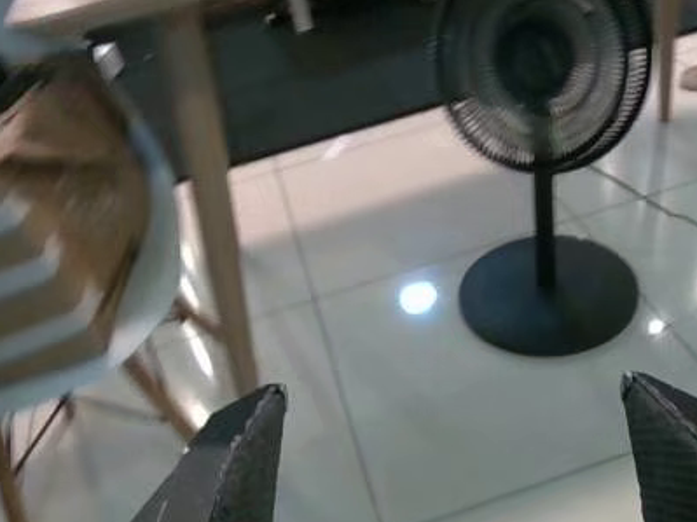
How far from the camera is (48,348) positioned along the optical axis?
755mm

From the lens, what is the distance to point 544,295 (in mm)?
1246

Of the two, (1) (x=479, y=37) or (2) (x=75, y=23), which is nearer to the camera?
(2) (x=75, y=23)

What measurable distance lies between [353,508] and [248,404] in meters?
0.975

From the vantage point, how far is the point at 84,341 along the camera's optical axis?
2.502 feet

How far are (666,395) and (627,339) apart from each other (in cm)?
112.9

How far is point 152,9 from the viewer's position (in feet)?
2.358

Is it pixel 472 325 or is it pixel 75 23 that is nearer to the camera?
pixel 75 23

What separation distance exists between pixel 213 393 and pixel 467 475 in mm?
481

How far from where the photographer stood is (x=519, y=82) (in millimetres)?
1002

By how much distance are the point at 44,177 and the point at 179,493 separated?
28.79 inches

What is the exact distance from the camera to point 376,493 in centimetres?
102.8

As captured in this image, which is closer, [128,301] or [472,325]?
[128,301]

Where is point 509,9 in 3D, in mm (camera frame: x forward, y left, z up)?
(970, -217, 337)

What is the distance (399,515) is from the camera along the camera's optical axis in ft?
3.245

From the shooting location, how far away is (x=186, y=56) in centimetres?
83.6

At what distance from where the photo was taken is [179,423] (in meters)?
0.968

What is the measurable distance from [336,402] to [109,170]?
533 millimetres

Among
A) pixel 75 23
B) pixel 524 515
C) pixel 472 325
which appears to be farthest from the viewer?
pixel 472 325

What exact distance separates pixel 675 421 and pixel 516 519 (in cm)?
93.0

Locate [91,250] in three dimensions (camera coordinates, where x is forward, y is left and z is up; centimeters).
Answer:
(79.2, 27.6, 1.0)

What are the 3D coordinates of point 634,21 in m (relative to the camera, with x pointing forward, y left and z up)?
(0.963, -0.388, 0.324)

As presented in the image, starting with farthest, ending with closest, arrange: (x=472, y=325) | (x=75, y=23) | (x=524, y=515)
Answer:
1. (x=472, y=325)
2. (x=524, y=515)
3. (x=75, y=23)
